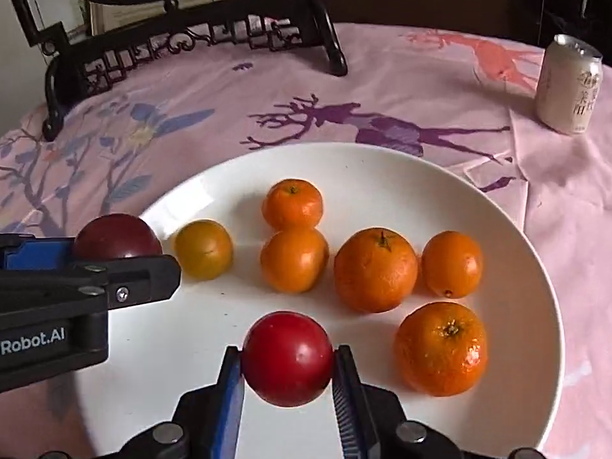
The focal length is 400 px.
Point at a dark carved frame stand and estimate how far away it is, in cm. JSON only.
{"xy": [276, 20], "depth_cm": 44.3}
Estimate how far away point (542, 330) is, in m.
0.168
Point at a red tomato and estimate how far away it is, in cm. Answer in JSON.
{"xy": [287, 354], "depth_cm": 10.8}
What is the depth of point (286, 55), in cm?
46.1
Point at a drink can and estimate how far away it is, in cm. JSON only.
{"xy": [572, 67], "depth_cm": 26.2}
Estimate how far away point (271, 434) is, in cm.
17.7
